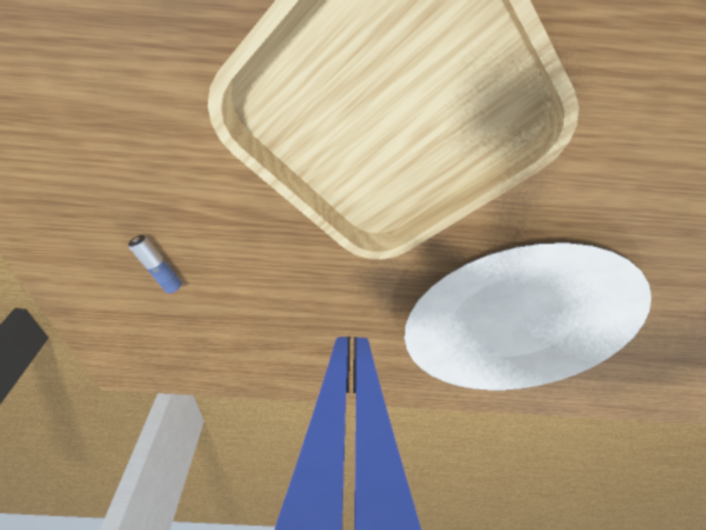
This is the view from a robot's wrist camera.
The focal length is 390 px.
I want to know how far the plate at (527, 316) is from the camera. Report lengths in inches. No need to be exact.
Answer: 13 in
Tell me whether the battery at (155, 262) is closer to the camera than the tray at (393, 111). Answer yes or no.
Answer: No
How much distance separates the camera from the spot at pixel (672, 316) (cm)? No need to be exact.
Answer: 33 cm
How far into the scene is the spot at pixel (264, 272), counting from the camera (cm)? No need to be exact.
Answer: 31 cm
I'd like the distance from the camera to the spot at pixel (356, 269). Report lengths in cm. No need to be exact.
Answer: 30 cm
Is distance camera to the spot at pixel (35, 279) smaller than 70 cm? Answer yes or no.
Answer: Yes
